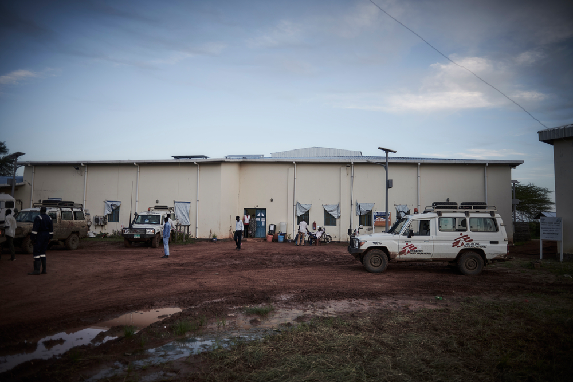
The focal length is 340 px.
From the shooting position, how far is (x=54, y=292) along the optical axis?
7.96 metres

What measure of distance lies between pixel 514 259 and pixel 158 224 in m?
18.0

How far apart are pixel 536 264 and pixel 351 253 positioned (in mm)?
7604

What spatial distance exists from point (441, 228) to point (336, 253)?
7.21 metres

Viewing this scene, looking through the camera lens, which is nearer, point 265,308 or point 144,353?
point 144,353

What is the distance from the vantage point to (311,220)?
80.5ft

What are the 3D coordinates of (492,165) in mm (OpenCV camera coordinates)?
(14479, -1772, 23578)

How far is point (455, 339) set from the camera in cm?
529

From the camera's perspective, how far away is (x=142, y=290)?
854 centimetres

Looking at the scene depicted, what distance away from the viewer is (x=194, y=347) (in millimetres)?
5000

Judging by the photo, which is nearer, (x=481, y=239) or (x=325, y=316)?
(x=325, y=316)

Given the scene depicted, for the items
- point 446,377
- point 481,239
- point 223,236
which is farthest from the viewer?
point 223,236

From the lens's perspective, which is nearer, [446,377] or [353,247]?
[446,377]

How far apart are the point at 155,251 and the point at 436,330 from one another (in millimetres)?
14298

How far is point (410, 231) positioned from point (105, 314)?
900 cm

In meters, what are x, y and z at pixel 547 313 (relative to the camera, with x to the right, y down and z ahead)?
(5.21, 2.45, 6.70)

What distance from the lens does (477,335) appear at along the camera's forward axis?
5.47 metres

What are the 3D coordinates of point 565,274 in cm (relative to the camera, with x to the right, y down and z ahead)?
(944, 281, 1134)

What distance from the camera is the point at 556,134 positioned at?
15.7 meters

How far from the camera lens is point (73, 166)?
2608 cm

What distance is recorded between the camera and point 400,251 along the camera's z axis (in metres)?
11.3

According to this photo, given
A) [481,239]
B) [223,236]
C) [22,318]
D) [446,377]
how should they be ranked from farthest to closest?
[223,236]
[481,239]
[22,318]
[446,377]

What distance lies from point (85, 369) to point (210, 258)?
11007mm
